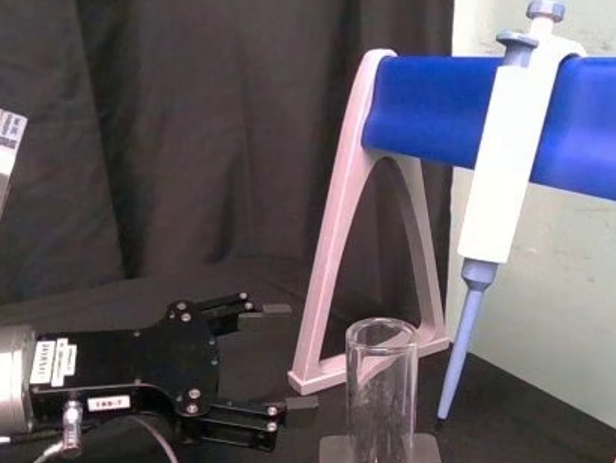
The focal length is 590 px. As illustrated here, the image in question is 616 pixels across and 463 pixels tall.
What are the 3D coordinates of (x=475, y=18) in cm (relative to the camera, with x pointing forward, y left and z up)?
(84.3, -23.7, 29.9)

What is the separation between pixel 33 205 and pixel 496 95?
55.4 cm

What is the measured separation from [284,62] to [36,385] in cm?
58.6

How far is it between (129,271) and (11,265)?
13.6cm

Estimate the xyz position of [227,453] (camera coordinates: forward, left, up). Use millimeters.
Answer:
(426, 59, -162)

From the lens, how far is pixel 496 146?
308 millimetres

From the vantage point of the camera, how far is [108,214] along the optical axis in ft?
2.373

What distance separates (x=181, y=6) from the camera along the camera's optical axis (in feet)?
2.359

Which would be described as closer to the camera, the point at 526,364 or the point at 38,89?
the point at 38,89

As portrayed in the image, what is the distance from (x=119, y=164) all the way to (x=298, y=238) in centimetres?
27.1

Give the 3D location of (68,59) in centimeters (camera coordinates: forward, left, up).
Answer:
(66.1, 25.9, 18.5)

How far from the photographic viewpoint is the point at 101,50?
68.4 cm

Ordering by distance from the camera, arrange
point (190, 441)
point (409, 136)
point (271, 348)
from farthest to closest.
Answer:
1. point (271, 348)
2. point (409, 136)
3. point (190, 441)

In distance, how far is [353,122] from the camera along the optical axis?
0.464 meters

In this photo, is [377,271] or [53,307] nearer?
[53,307]

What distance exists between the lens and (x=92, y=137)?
2.274 ft

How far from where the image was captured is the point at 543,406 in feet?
1.569

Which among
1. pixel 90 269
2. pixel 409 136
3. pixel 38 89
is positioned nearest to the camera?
pixel 409 136

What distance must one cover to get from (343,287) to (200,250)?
217 millimetres

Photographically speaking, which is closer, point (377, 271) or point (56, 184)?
point (56, 184)

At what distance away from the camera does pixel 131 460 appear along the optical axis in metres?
0.417

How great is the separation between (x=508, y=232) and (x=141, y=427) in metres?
0.313

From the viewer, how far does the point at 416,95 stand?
416 millimetres
